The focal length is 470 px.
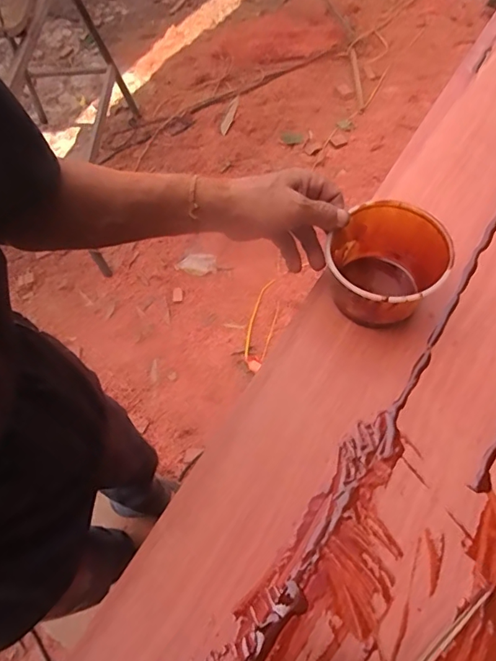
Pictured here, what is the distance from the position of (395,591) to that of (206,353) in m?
1.204

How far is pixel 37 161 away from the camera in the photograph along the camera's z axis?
38.4cm

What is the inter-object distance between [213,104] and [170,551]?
2.050 metres

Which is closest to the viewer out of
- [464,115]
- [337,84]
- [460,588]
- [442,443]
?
[460,588]

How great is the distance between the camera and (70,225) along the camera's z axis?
437mm

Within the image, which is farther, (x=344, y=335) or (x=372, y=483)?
(x=344, y=335)

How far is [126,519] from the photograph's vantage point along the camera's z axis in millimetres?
1185

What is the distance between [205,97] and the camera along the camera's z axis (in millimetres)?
2099

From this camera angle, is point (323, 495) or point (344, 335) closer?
point (323, 495)

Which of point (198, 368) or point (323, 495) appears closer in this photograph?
point (323, 495)

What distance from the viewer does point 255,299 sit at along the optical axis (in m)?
1.621

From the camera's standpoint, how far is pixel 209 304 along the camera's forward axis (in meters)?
1.616

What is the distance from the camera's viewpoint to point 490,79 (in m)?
0.662

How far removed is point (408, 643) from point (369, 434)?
161 mm

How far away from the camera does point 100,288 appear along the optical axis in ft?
5.574

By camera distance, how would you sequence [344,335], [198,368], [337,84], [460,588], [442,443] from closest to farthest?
[460,588]
[442,443]
[344,335]
[198,368]
[337,84]

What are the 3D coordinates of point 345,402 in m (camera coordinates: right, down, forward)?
(0.091, 0.068, 0.438)

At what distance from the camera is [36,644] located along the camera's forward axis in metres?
1.187

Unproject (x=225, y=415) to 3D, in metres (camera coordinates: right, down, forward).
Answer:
(-0.069, 0.259, 1.426)

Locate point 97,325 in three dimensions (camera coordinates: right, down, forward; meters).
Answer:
(-0.519, -0.016, 1.613)

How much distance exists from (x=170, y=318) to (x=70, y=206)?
3.884ft

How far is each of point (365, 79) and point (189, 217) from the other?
219.2cm
